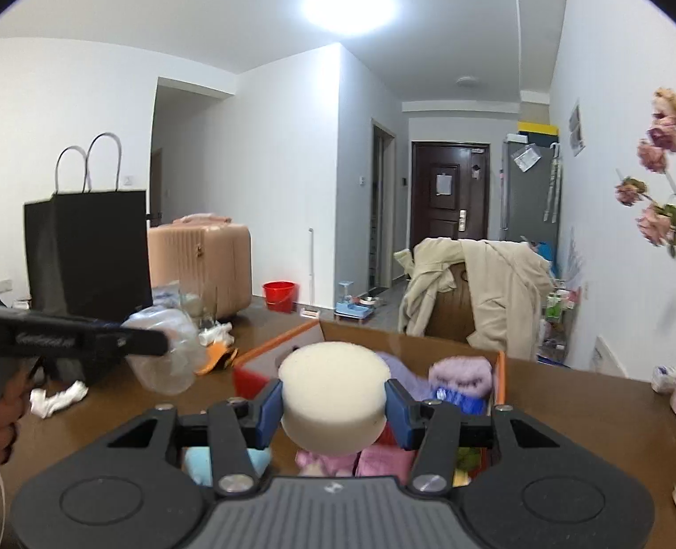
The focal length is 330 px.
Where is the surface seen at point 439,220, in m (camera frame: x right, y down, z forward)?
(1.467, -0.805, 4.602)

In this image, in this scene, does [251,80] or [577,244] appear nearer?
[577,244]

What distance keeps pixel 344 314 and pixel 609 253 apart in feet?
7.512

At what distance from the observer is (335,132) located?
110.03 inches

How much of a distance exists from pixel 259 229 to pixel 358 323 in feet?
4.621

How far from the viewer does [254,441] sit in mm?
88

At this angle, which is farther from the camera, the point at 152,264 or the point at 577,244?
the point at 577,244

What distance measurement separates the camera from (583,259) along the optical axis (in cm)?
154.5

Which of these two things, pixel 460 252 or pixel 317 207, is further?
pixel 317 207

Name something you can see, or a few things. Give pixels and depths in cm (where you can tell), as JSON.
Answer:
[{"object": "box", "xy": [289, 339], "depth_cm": 50.7}, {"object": "white round sponge", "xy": [334, 388], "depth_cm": 12.8}, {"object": "white rag", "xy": [57, 397]}]

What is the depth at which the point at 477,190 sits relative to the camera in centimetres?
427.2

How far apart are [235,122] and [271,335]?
10.988 feet

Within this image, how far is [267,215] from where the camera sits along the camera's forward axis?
327.6 centimetres

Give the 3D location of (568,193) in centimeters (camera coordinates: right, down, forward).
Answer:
(177.2, -67.6, 203.9)

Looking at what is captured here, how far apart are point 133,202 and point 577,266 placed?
7.236ft

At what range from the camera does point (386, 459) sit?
26.8 centimetres

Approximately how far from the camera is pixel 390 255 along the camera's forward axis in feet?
14.286

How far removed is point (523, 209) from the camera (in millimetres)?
2561
